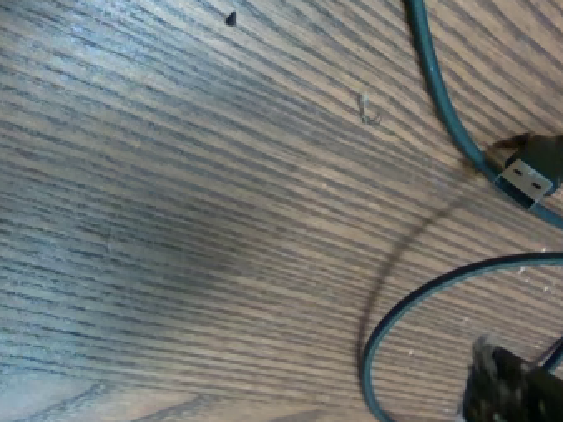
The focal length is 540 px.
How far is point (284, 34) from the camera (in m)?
0.128
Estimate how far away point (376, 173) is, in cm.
15.3
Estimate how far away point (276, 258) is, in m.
0.152
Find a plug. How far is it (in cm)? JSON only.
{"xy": [538, 166], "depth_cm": 15.9}
